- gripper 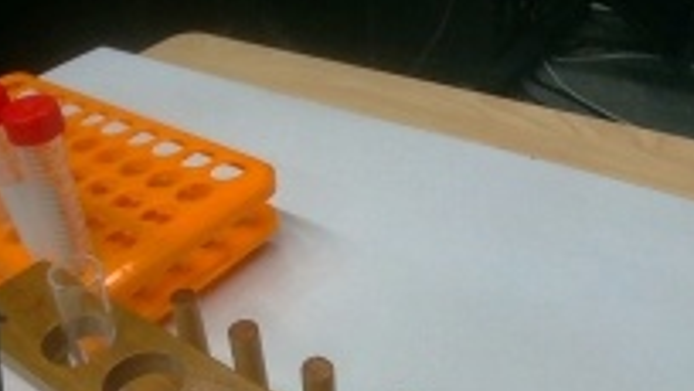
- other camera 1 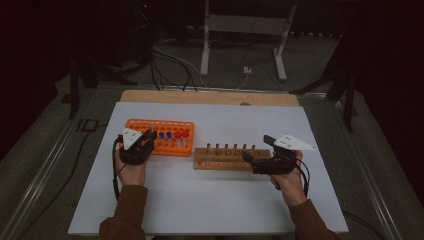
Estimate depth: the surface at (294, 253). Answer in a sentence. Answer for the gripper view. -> The camera is 376 mm from the surface at (294, 253).
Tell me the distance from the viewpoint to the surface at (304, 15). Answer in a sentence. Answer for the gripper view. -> The camera is 1651 mm from the surface at (304, 15).
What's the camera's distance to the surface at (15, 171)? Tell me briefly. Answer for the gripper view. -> Around 280 mm.
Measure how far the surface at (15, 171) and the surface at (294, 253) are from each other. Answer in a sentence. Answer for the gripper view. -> That's roughly 146 mm.
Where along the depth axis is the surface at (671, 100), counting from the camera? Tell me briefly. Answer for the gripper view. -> Roughly 1770 mm.
